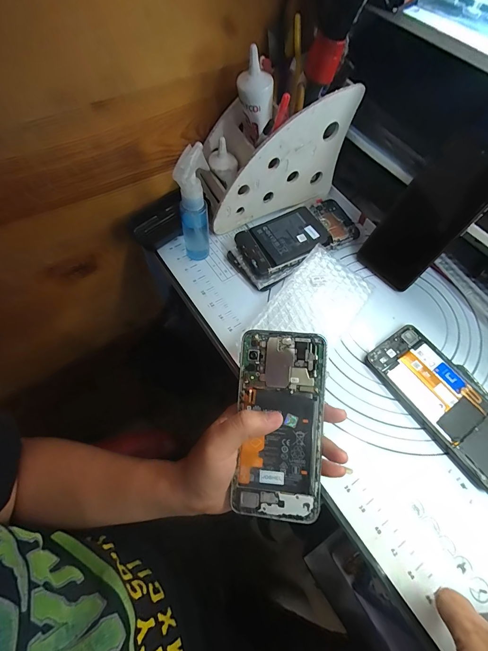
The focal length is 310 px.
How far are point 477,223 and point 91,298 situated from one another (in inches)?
19.83

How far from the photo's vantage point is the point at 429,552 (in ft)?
0.898

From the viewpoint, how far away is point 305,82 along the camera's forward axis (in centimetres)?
31.0

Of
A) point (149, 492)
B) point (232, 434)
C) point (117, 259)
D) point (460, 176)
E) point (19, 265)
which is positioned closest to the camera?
point (232, 434)

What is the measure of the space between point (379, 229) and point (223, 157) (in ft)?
0.665

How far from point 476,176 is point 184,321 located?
0.491 m

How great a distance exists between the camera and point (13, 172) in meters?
0.295

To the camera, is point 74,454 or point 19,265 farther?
point 19,265

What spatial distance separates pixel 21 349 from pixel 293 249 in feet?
1.424

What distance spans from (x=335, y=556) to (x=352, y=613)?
92mm

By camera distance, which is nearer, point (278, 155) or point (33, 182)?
point (33, 182)

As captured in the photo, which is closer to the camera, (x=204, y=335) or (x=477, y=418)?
(x=477, y=418)

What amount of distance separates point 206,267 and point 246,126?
0.568 feet

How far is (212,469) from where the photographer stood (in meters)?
0.251

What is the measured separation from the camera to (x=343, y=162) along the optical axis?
42.5 centimetres

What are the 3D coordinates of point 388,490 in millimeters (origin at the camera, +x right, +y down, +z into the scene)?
(136, 155, 294)

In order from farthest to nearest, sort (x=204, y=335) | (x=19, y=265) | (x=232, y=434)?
1. (x=204, y=335)
2. (x=19, y=265)
3. (x=232, y=434)

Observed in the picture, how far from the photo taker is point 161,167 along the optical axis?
0.378m

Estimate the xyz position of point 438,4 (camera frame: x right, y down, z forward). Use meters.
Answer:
(0.176, -0.289, 0.283)

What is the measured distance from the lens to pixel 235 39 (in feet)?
0.985

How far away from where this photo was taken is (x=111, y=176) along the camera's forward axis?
0.350 meters

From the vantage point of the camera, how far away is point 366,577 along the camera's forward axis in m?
0.619

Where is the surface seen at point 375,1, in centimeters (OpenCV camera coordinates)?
(11.3, -27.8, 26.9)
